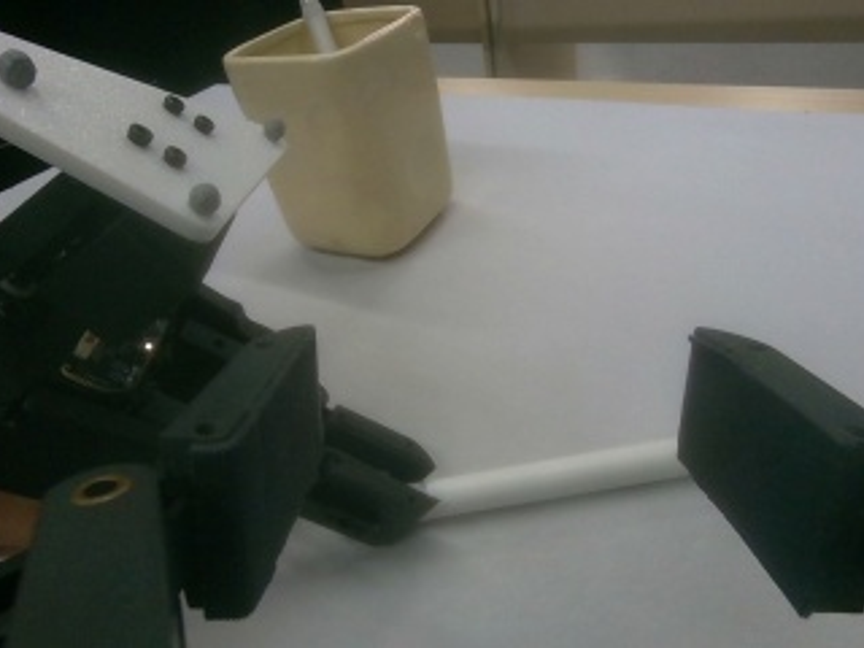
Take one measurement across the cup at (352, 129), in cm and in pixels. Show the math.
Physical span: about 10.2 cm
Opposite edges: (327, 54), (393, 251)
Apparent span = sqrt((393 - 327)^2 + (251 - 54)^2) = 208 px
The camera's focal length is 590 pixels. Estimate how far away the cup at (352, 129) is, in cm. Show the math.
Distance from the camera = focal length * physical span / apparent span = 590 * 10.2 / 208 = 28.9 cm
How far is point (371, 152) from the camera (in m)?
0.28
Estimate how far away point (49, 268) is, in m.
0.12
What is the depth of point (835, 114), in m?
0.37
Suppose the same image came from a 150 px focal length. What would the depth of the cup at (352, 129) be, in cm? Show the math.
Distance from the camera = focal length * physical span / apparent span = 150 * 10.2 / 208 = 7.4 cm
